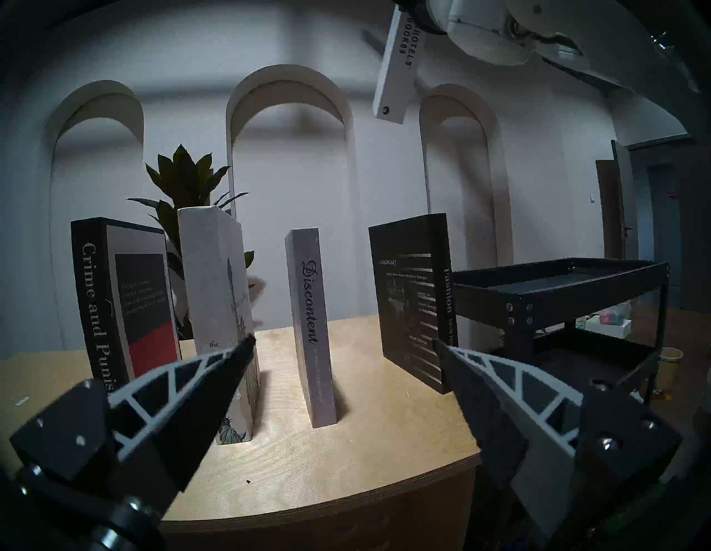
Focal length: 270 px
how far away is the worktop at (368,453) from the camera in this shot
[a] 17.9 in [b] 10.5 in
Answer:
b
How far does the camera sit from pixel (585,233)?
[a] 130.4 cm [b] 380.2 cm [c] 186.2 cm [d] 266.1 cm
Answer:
d
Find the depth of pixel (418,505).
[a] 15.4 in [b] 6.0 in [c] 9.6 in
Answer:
c
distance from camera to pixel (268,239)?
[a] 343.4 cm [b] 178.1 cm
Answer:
b
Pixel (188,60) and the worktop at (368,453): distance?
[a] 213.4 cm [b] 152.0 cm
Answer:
a
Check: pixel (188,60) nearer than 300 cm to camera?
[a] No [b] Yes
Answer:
b
